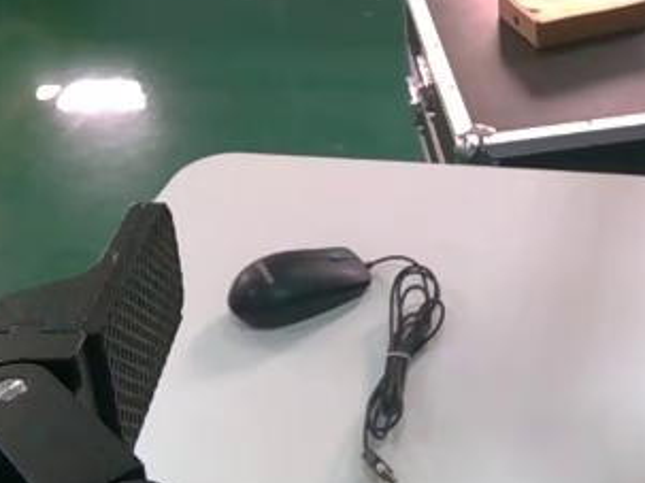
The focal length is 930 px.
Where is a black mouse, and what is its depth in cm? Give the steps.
Pixel: (294, 286)
Edge pixels: (230, 307), (365, 261)
Apparent size = sqrt((365 - 230)^2 + (307 - 261)^2) = 143 px
True size: about 10.7 cm
Depth = focal length * true size / apparent size = 930 * 10.7 / 143 = 69.6 cm
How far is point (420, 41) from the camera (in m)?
1.728
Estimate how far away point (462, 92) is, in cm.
152.4
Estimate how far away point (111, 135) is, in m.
2.666
